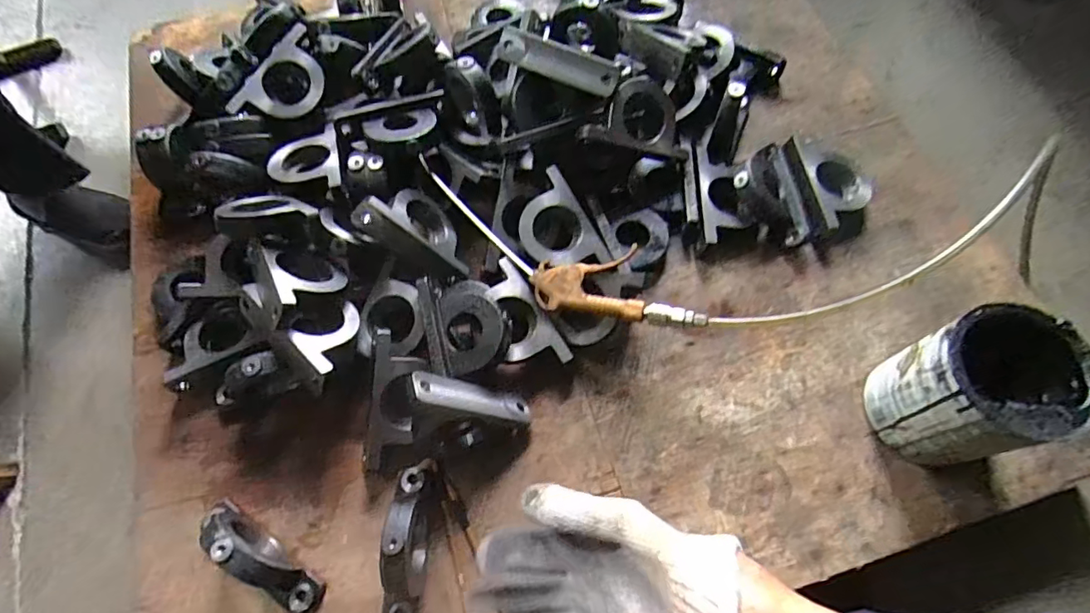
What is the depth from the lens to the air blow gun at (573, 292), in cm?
64.4
